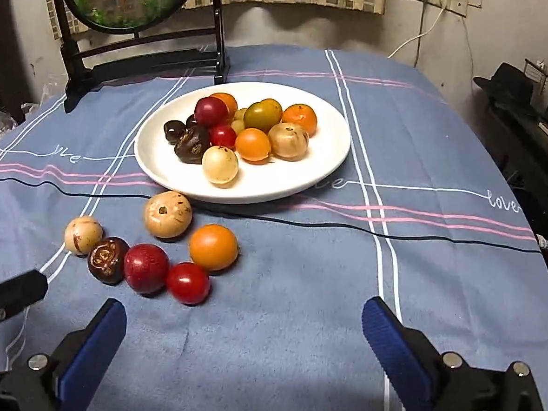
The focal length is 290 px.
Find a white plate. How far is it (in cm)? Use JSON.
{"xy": [294, 187], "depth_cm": 24.7}
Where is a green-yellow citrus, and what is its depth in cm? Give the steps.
Location: (263, 115)
Endpoints: (245, 110), (280, 119)
Apparent span = √((280 - 245)² + (119 - 110)²) = 36 px
Actual span ≈ 4.2 cm
Distance = focal length · actual span / apparent span = 290 · 4.2 / 36 = 33.8 cm
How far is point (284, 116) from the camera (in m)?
0.34
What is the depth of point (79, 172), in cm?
34.0
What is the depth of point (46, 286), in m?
0.13
